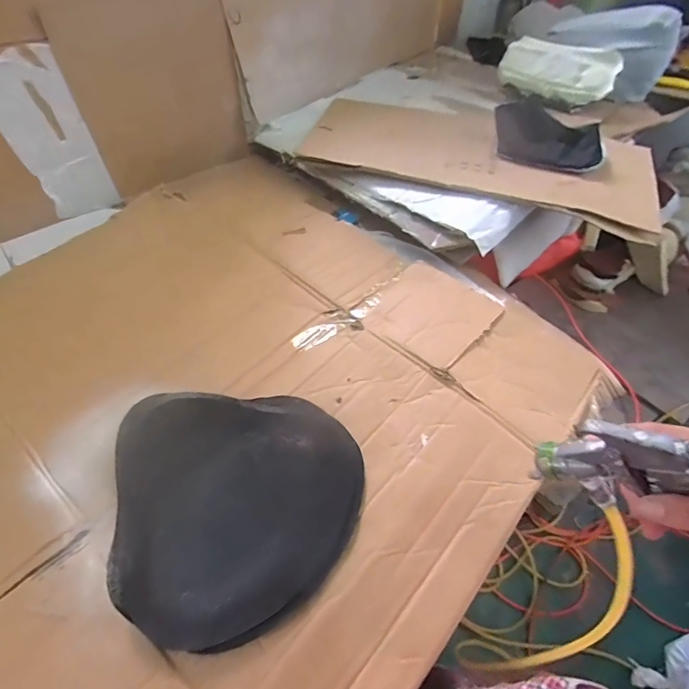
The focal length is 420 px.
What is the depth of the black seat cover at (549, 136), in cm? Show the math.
Edges: (495, 125), (604, 149)
True span ≈ 26.5 cm
Span in pixels = √((604 - 495)² + (149 - 125)²) = 112 px
Distance = focal length × true span / span in pixels = 420 × 26.5 / 112 = 99.4 cm
